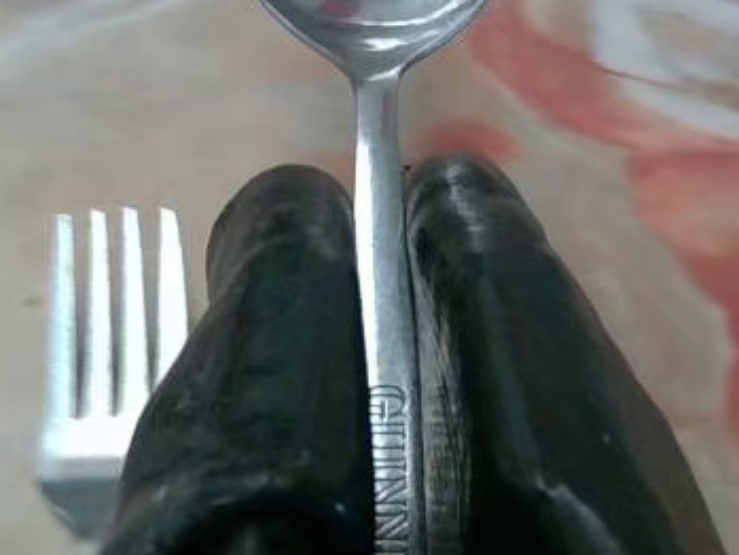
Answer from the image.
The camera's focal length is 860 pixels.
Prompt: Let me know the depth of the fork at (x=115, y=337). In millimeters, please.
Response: Looking through the camera, the fork at (x=115, y=337) is about 135mm away.

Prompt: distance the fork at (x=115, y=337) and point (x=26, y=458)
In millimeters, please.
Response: The straight-line distance between the fork at (x=115, y=337) and point (x=26, y=458) is 23mm.

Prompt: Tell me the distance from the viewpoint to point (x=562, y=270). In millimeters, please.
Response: Measured from the camera, point (x=562, y=270) is 78mm away.

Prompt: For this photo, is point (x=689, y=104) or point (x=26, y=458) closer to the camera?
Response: Of point (x=689, y=104) and point (x=26, y=458), the one in front from the camera's view is point (x=26, y=458).

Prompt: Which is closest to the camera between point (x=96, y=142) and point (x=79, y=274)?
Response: Looking at point (x=96, y=142) and point (x=79, y=274), what sits nearer the lens is point (x=79, y=274).

